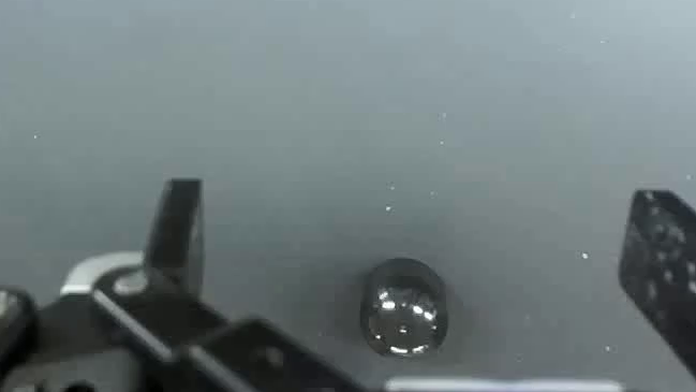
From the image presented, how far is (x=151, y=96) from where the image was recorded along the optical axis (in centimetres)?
49.5

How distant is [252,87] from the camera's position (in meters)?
0.490

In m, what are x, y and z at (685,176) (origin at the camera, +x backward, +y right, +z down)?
(-0.487, 0.197, -0.013)

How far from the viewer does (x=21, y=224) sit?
519mm

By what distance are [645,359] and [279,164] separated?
9.92 inches

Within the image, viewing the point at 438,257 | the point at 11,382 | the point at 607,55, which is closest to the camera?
the point at 11,382

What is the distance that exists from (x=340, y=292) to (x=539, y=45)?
0.196m

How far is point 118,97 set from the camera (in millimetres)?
497

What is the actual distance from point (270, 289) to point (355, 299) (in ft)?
0.180

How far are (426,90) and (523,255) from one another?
117 mm

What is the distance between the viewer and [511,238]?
0.500 meters

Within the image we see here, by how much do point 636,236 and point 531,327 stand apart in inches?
14.10

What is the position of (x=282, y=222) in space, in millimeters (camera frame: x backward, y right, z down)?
(-507, -43, 17)

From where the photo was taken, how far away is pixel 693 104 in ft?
1.570

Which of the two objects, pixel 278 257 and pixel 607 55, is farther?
pixel 278 257

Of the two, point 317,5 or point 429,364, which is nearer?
point 317,5

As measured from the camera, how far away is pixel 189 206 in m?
0.142

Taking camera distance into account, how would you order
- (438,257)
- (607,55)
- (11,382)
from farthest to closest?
(438,257) > (607,55) > (11,382)

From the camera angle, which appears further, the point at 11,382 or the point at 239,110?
the point at 239,110

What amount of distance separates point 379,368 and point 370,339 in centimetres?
5.6

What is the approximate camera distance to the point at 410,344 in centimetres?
46.7

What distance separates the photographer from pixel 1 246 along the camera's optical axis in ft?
1.716

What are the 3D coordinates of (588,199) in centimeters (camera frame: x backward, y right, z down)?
(-49.2, 14.3, 0.1)
